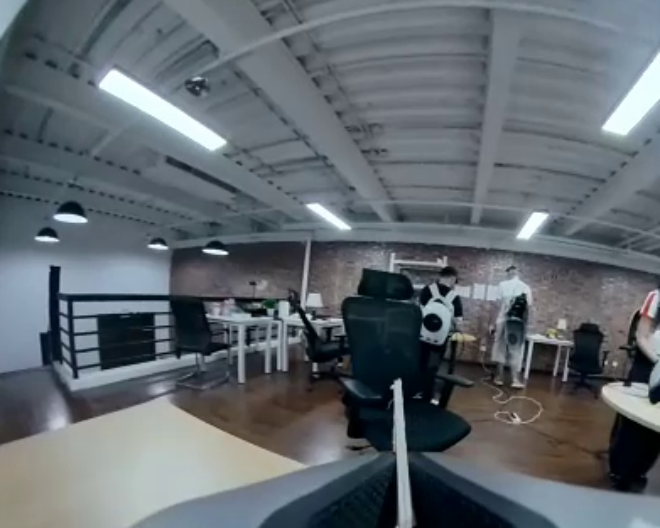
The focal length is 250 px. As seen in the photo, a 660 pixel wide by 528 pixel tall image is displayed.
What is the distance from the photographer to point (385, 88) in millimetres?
2100

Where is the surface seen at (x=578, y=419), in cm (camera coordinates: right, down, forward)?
(244.0, 146.7, 145.9)

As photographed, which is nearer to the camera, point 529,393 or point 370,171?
point 529,393

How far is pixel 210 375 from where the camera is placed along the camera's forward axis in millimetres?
2924

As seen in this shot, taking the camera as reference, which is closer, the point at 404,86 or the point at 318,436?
the point at 318,436

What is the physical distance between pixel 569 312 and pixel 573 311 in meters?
0.07

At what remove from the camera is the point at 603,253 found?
2832 mm

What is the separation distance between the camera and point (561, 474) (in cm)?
83.5

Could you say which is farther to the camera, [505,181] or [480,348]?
[480,348]

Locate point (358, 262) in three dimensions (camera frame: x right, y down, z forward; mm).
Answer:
(544, -40, 4962)

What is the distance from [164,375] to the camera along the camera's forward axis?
2.83m

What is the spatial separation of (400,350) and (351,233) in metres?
3.95

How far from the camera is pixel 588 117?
1.41 metres

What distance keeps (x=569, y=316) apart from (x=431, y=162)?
3413 millimetres

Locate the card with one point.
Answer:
[397,452]

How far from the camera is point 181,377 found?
2.80m

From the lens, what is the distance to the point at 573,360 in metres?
2.41

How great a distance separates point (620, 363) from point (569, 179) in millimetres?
3326
